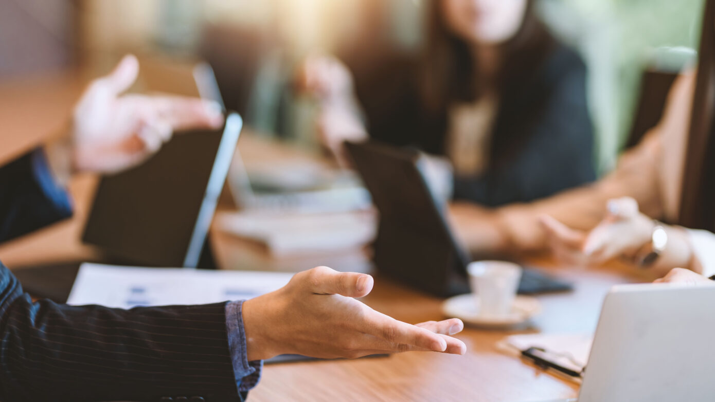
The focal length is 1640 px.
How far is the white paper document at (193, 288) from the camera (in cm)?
204.3
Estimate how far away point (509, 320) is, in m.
2.023
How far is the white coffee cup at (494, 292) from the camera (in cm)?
201.1
